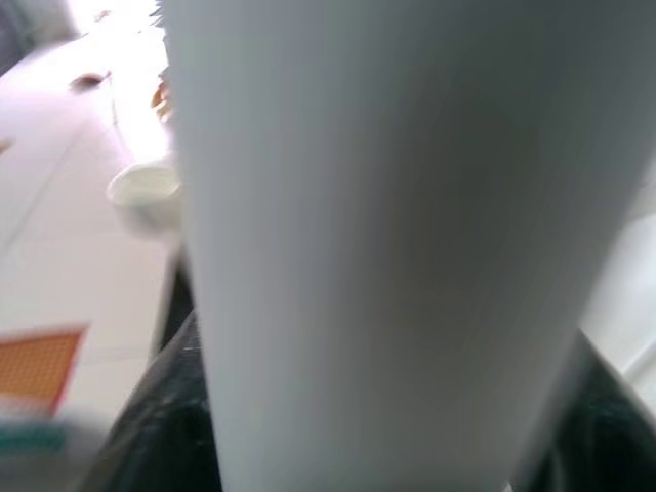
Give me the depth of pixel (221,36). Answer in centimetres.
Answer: 4.8 centimetres
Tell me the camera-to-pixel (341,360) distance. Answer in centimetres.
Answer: 5.9 centimetres
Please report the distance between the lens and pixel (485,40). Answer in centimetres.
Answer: 4.2 centimetres
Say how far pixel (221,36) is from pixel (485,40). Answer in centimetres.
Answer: 2.9 centimetres
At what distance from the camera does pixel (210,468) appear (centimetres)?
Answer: 6.3 centimetres
